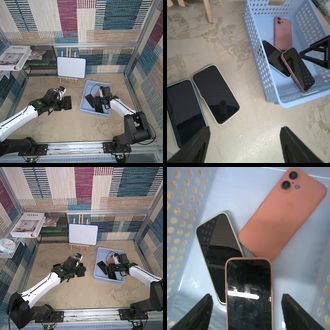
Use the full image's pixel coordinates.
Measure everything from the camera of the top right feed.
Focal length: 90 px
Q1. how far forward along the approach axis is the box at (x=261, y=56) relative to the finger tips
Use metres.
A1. 0.199 m.

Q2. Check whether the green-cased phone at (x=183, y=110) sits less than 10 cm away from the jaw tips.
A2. no

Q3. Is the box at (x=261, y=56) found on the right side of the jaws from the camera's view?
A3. yes

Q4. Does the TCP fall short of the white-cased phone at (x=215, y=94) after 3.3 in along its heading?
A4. yes

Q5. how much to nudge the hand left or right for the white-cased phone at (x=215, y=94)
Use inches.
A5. Roughly 3.2 in left for the white-cased phone at (x=215, y=94).

